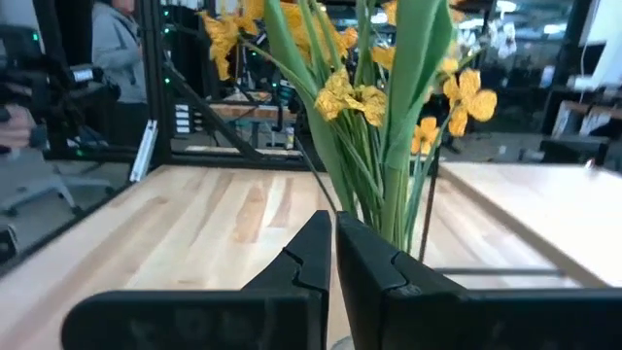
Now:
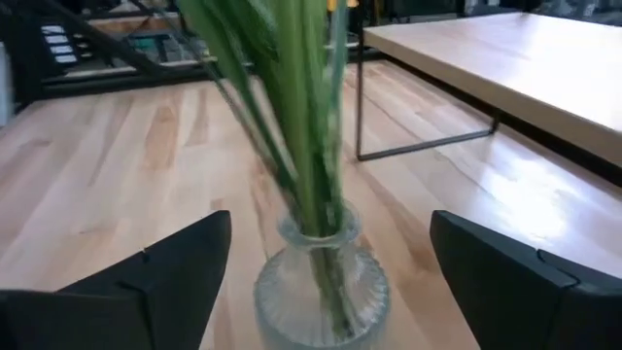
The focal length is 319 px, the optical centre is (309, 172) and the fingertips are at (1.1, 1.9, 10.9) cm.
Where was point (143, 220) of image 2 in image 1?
[227, 281]
